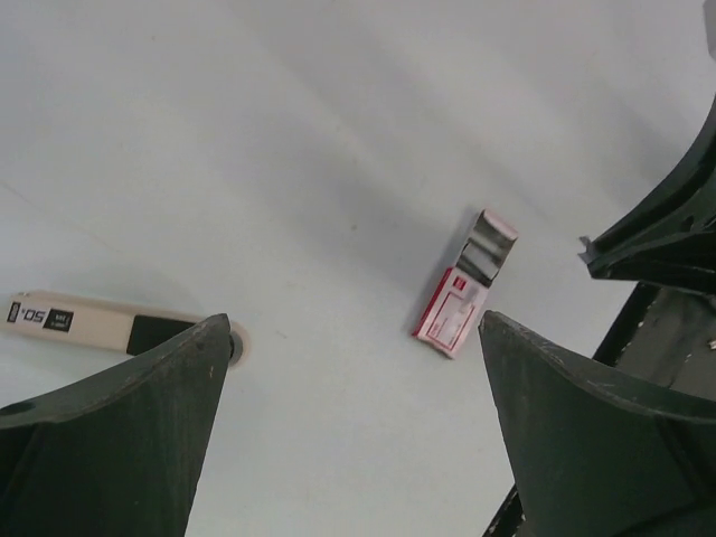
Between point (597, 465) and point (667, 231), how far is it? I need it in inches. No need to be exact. About 8 inches.
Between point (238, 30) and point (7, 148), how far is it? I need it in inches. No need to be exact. About 7 inches.
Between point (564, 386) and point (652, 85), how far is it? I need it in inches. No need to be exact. About 20 inches.
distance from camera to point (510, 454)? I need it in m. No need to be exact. Maybe 0.12 metres.
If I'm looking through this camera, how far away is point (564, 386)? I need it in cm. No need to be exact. 9 centimetres, roughly.
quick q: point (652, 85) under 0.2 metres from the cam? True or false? False.
